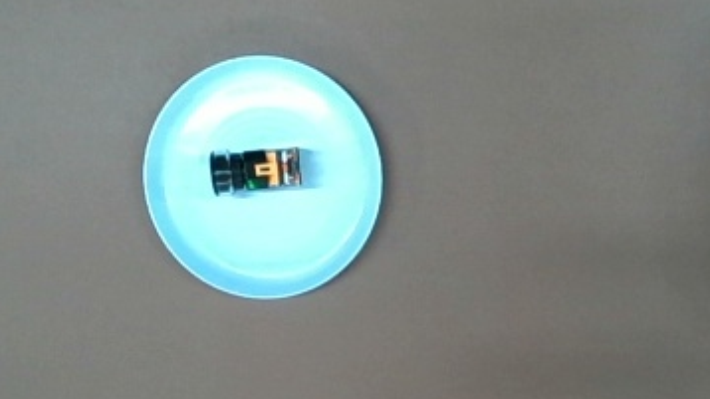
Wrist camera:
Query: Measured side to side, is the light blue plate at pixel <274, 243> larger than 40 centimeters? (yes/no)
Result: No
